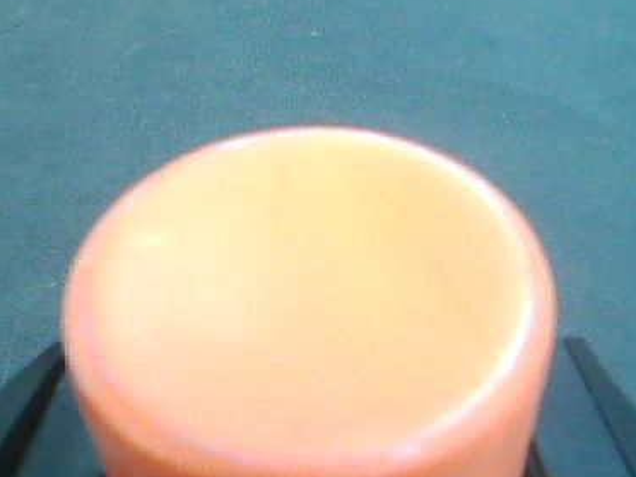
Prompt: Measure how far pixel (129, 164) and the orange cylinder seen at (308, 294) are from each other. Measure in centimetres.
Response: 50.0

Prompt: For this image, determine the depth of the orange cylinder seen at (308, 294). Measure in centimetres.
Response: 8.5

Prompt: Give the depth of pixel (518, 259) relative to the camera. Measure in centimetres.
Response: 8.8

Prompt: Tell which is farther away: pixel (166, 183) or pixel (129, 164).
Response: pixel (129, 164)

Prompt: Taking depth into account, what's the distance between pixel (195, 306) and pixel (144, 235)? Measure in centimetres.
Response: 1.2

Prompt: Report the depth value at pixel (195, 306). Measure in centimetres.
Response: 8.5

